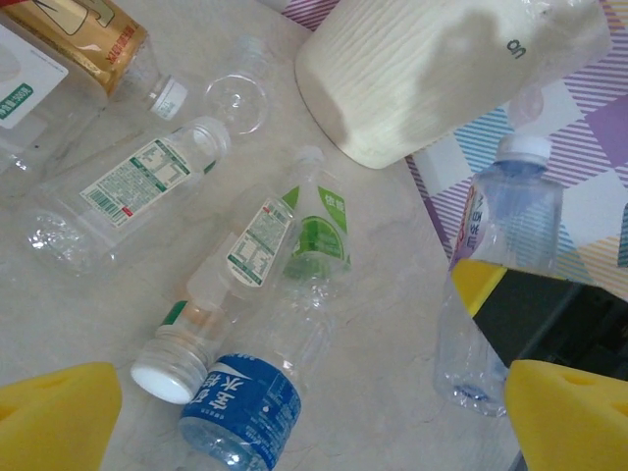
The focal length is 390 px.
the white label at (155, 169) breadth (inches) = 1
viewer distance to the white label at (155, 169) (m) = 0.24
